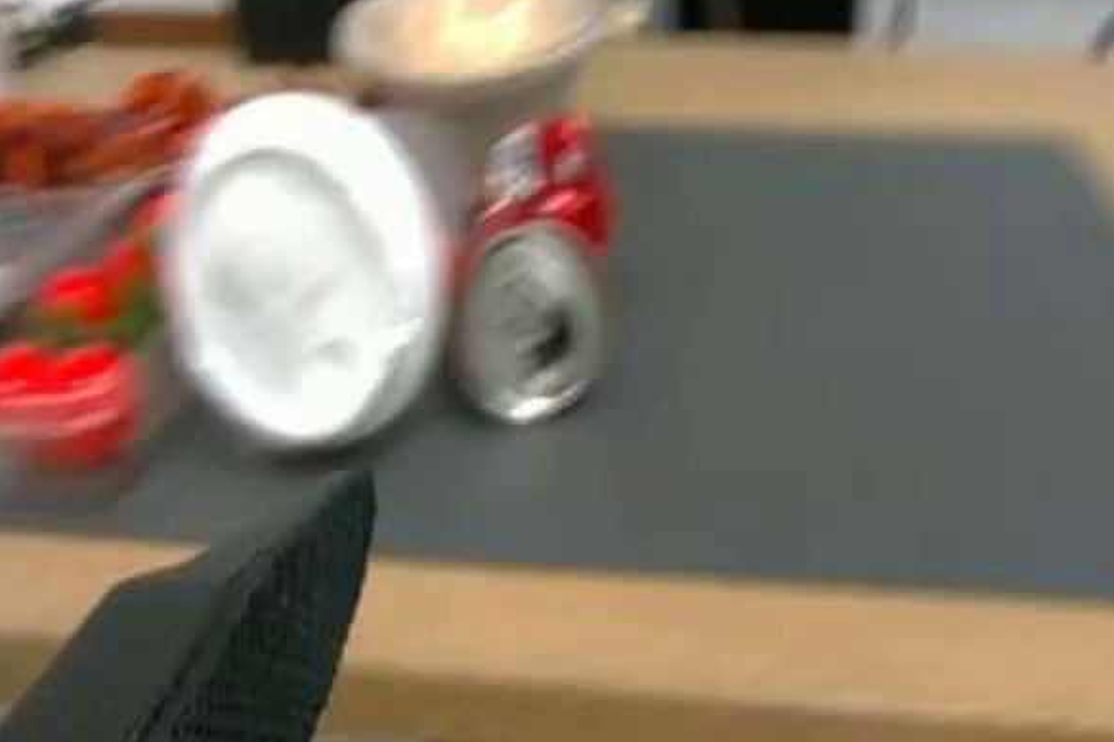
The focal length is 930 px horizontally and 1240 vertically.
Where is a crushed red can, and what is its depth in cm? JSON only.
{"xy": [532, 261], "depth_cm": 31.5}
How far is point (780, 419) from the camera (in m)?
0.343
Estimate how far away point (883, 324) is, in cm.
40.1
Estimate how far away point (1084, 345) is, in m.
0.382
